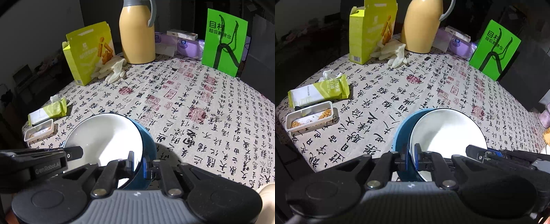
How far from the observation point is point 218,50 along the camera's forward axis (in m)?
0.394

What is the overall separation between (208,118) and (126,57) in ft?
1.331

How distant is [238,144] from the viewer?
0.769 ft

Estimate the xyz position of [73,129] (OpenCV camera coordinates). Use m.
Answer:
(-0.090, 0.007, 0.165)

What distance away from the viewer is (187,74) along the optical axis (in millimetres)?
422

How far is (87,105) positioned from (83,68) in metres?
0.148

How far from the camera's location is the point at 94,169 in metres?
0.081

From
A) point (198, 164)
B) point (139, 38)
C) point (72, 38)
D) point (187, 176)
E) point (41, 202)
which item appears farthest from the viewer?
point (139, 38)

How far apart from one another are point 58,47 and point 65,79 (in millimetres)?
1033

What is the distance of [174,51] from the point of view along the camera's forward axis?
50.9 cm

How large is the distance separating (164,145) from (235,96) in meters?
0.323

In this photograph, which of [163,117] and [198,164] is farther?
[163,117]

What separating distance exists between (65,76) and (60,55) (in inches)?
16.93

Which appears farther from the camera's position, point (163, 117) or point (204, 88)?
point (204, 88)

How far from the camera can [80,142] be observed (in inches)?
6.76

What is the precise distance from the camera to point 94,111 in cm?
33.4

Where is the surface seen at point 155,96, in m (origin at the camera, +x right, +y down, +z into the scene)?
(0.049, -0.077, 0.350)

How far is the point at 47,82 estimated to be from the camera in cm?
135.7

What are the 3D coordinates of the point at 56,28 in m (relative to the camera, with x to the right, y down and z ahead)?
(-1.461, -1.707, 1.434)

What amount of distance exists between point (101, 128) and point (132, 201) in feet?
0.471

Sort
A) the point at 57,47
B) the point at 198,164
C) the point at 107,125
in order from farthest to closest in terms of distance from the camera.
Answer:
1. the point at 57,47
2. the point at 198,164
3. the point at 107,125

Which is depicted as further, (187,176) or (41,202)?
(187,176)

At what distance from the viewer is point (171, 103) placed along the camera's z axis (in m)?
0.332
